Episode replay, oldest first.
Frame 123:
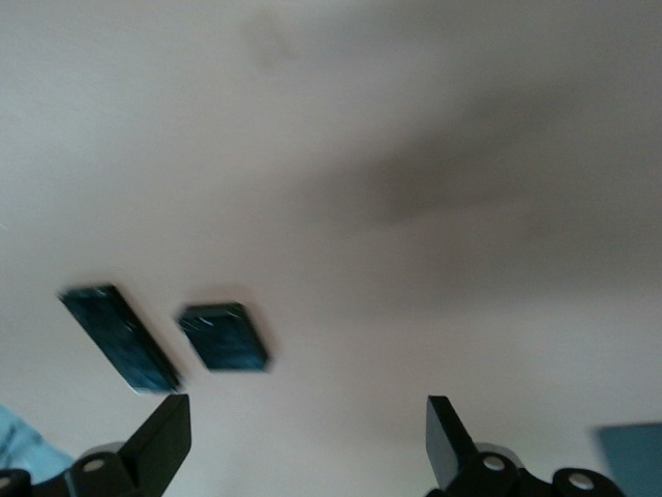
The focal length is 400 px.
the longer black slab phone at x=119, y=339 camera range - 42.9 cm
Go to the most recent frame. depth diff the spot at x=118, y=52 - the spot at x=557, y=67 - 4.5 cm
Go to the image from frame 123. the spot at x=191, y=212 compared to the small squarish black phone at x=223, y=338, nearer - The spot at x=191, y=212
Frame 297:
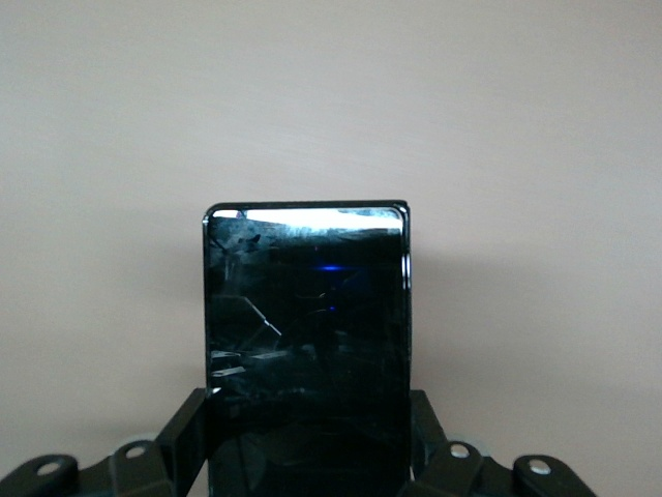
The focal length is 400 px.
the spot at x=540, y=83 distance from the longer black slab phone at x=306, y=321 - 17.0 cm
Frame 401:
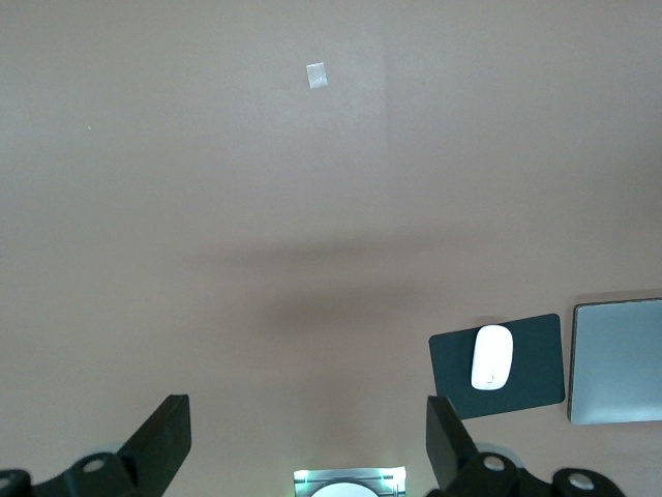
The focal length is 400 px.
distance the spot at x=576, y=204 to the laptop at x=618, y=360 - 26.5 cm
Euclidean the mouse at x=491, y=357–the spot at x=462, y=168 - 29.4 cm
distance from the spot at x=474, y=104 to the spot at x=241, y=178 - 34.0 cm
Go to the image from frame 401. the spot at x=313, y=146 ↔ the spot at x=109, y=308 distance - 40.5 cm
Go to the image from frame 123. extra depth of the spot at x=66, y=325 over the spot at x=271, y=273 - 11.7 cm
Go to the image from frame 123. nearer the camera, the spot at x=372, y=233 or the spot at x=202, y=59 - The spot at x=202, y=59
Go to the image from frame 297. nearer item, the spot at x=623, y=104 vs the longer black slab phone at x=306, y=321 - The longer black slab phone at x=306, y=321
